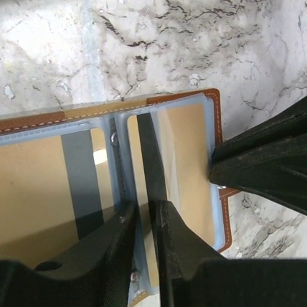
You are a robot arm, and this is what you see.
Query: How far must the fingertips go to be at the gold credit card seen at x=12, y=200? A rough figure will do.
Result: ~6 centimeters
